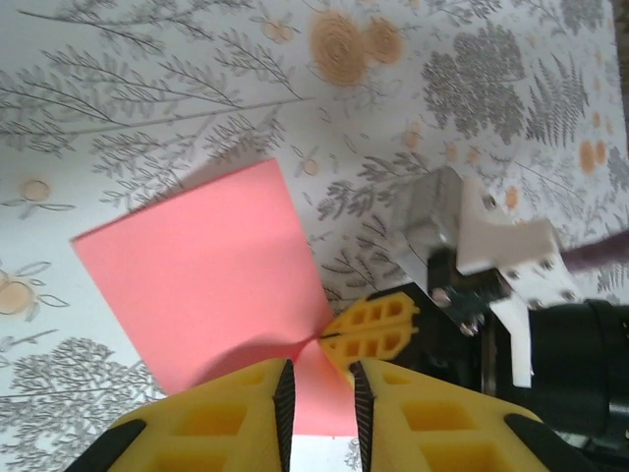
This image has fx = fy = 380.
Would the sheet at x=200, y=270 be more than 40 centimeters from the camera in this shot? Yes or no?
no
Would the surface at x=224, y=218 be more than 10 centimeters from the camera in this shot? Yes or no?
yes
Would the surface at x=204, y=285 be more than 25 centimeters from the camera in this shot? Yes or no?
no
Would the surface at x=232, y=69 be more than 10 centimeters from the camera in this shot? Yes or no?
yes
Would the surface at x=415, y=428 be more than 9 centimeters from the camera in this shot? Yes or no?
no
Would the surface at x=268, y=217 be more than 50 centimeters from the camera in this shot? Yes or no?
no
Tell me if the surface at x=38, y=37 is nearer to the camera than 34 centimeters. Yes or no?
yes
In this picture, how far from the camera is the surface at x=478, y=225?
around 12.9 centimeters
